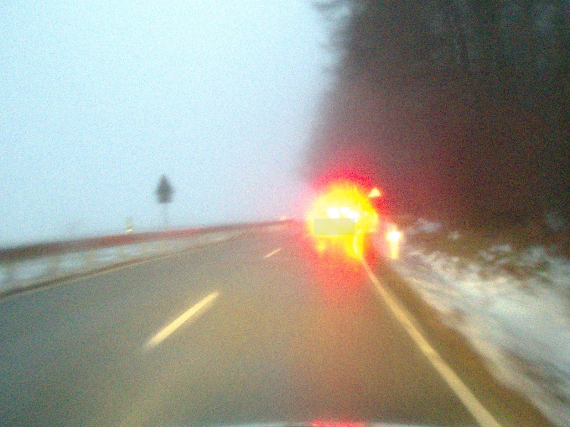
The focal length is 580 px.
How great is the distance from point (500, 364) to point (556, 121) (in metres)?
7.98

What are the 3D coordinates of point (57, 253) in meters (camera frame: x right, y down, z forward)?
(-5.16, 0.87, 13.22)

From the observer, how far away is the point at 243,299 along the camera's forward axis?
9672 mm

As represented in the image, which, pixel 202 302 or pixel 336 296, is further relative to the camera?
pixel 336 296

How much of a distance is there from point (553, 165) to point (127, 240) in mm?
11736

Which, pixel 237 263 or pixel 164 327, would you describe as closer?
pixel 164 327

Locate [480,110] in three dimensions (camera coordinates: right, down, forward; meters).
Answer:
(6.82, -3.42, 19.90)

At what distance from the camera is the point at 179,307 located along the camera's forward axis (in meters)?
8.79

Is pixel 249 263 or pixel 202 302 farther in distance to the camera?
pixel 249 263

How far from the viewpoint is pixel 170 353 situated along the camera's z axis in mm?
6167

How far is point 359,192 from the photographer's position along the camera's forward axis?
42511 mm

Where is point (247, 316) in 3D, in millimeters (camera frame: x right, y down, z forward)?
(-533, 1385, 8128)

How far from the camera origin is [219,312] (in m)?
8.39

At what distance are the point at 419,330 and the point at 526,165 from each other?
7068 mm

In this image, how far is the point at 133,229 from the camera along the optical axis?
17.8 meters

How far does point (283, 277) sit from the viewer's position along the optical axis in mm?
12744

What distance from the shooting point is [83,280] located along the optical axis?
12.4m

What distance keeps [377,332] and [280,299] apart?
9.23 feet

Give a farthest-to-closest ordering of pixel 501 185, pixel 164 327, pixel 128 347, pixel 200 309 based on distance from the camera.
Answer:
pixel 501 185 > pixel 200 309 > pixel 164 327 > pixel 128 347

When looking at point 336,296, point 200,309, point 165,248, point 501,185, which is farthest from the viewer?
point 165,248

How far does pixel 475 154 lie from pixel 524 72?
370cm

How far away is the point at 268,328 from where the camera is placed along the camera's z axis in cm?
746

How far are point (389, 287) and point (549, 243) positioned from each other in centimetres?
513
